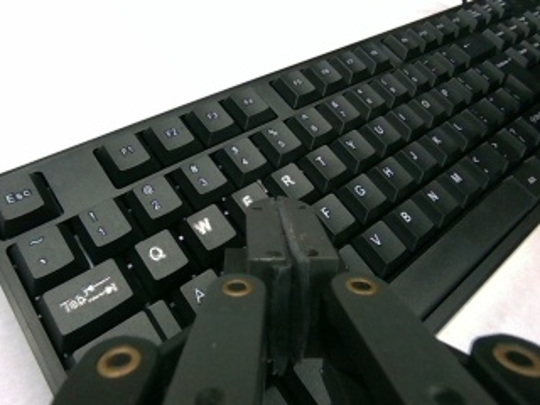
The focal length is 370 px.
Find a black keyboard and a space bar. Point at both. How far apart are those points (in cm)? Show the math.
Black keyboard: pixel (426, 130), depth ~ 17.9 cm
Space bar: pixel (424, 284), depth ~ 13.3 cm
Offset in the image plane ~ 6.9 cm
Depth offset = 17.9 - 13.3 = 4.6 cm
Total distance = sqrt(offset in the image plane**2 + depth offset**2) = sqrt(6.9**2 + 4.6**2) = 8.3 cm
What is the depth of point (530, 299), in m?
0.160
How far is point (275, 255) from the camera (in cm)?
7.9
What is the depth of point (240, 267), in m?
0.088
